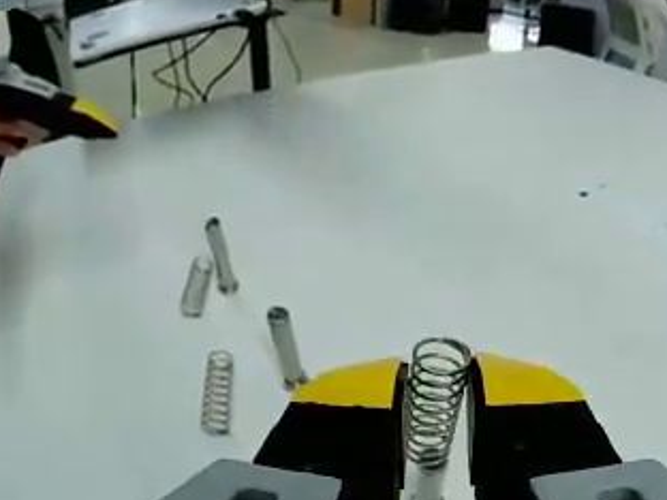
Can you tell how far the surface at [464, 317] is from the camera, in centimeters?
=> Close to 29.5cm.
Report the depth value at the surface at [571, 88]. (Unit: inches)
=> Roughly 27.0in.
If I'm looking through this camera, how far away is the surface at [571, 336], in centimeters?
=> It's 26.6cm away.
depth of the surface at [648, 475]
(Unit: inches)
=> The depth is 2.0in.
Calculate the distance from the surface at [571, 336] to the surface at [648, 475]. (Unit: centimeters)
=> That's roughly 24.2cm.
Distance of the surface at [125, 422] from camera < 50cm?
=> Yes
